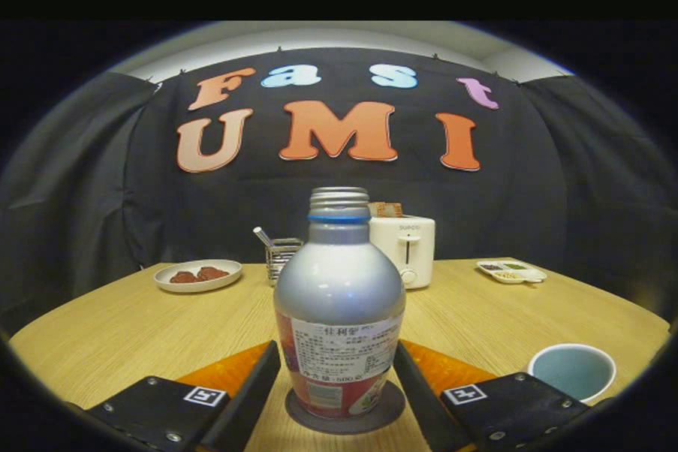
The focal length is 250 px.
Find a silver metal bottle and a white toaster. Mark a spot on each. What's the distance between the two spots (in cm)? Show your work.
Silver metal bottle: at (339, 302), depth ≈ 9.8 cm
White toaster: at (405, 249), depth ≈ 36.8 cm
Difference across the image ≈ 12.1 cm
Depth difference = 36.8 − 9.8 = 27.0 cm
Distance = √(difference across the image² + depth difference²) = √(12.1² + 27.0²) = 29.6 cm
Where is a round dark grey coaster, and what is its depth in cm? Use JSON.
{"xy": [345, 417], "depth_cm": 13.0}
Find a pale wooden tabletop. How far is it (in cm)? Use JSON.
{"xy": [128, 333], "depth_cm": 23.8}
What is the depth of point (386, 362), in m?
0.118
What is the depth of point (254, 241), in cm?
72.7
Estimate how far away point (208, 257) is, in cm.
75.6
